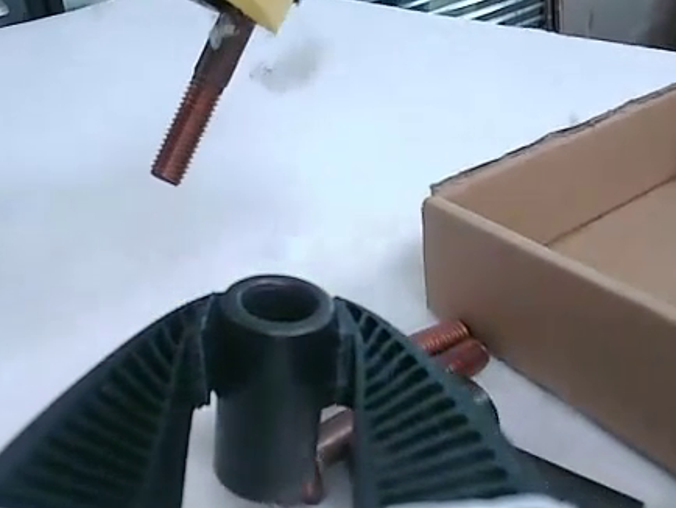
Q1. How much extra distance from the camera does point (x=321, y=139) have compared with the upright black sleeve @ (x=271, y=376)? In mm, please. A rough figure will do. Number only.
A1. 237

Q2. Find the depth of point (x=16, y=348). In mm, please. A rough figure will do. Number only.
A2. 217

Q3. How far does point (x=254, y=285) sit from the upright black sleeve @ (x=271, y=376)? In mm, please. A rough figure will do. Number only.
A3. 17

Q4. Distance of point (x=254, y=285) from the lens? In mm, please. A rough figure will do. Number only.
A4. 124

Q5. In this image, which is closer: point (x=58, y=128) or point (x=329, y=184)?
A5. point (x=329, y=184)

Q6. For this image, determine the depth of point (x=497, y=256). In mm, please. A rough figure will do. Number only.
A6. 188

